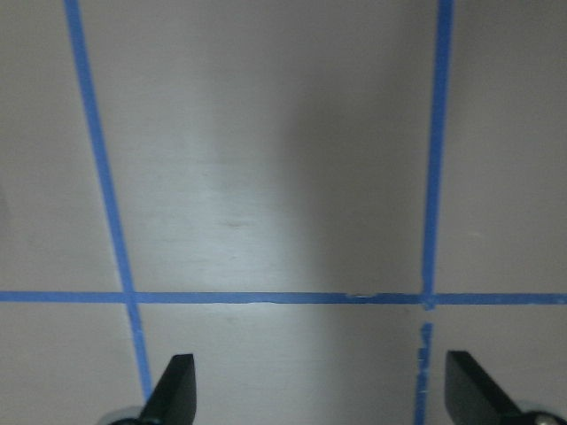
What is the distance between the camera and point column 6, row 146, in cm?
Point column 6, row 146 sits about 29.8 centimetres away.
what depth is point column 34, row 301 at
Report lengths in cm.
Approximately 33.9 centimetres.
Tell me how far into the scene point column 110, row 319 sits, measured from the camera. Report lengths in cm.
I'd estimate 34.2 centimetres.
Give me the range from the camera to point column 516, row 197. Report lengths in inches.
11.7 inches or so.
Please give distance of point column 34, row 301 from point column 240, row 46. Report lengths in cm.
Around 26.4 centimetres, point to point.
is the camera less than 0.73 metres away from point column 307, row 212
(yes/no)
yes
